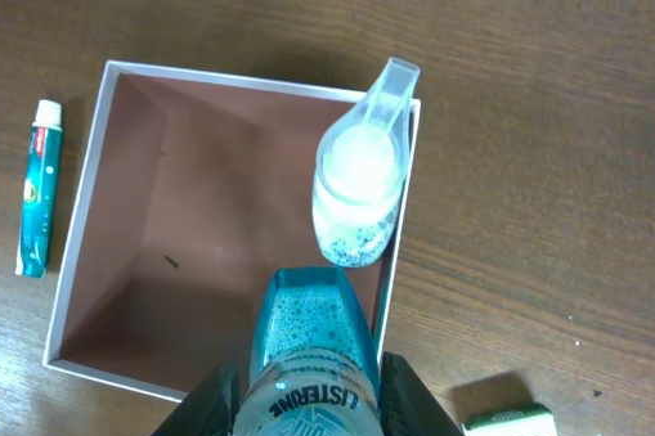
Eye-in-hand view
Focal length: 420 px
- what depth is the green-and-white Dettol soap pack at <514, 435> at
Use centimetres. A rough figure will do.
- 27 centimetres, roughly.
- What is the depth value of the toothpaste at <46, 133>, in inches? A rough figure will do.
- Close to 13 inches.
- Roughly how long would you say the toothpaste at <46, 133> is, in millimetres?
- I'd put the toothpaste at <46, 133> at 146 millimetres.
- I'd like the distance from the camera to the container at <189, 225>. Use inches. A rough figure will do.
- About 13 inches from the camera.
